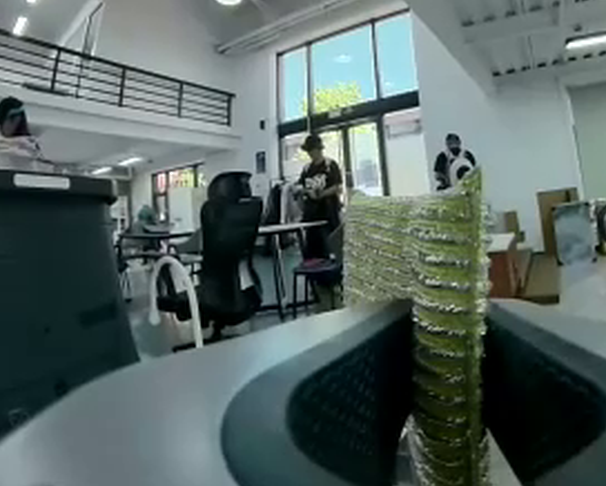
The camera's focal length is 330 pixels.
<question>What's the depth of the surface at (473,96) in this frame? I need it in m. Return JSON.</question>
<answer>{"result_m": 4.19}</answer>
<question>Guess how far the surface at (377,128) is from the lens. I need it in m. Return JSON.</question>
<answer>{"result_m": 5.50}</answer>
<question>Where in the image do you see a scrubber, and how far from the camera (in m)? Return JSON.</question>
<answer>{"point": [442, 331], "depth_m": 0.09}</answer>
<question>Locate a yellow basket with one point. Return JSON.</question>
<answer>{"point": null}</answer>
